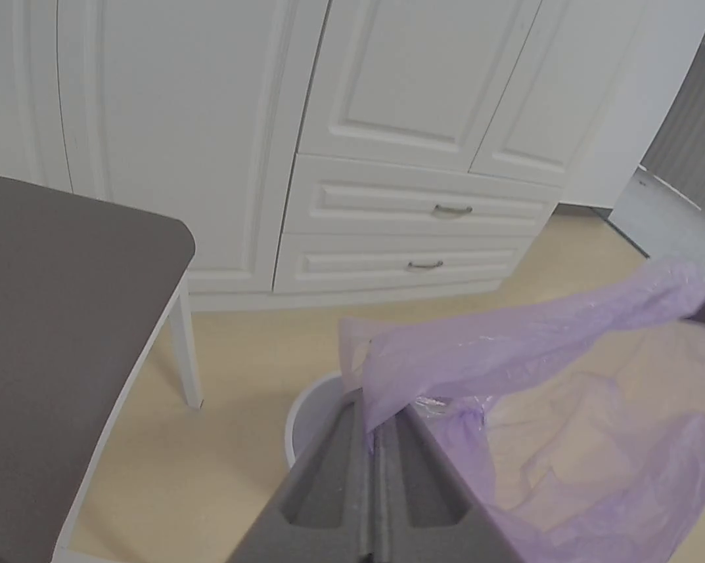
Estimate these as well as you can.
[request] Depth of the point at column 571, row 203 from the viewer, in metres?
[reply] 1.864 m.
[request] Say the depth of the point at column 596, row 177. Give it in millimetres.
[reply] 1771 mm.
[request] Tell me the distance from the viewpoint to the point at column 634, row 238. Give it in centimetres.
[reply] 206.7 cm.
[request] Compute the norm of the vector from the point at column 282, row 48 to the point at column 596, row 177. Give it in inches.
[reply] 84.4 in.
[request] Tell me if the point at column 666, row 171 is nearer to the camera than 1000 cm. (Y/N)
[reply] Y.
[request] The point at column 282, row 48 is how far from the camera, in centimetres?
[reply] 43.5 cm.
